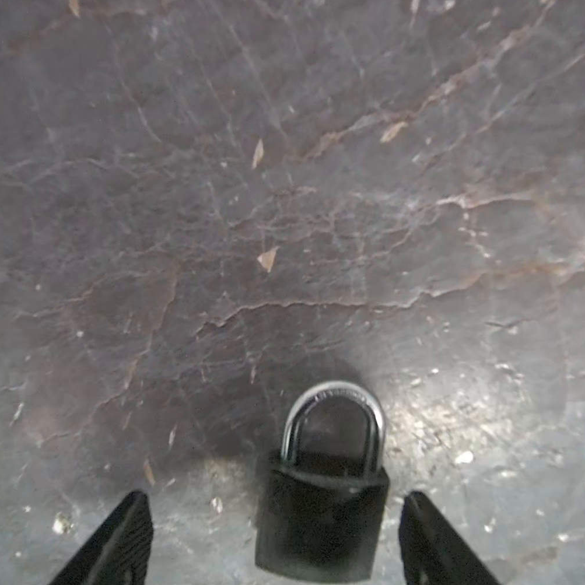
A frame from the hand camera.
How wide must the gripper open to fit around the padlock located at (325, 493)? 3cm
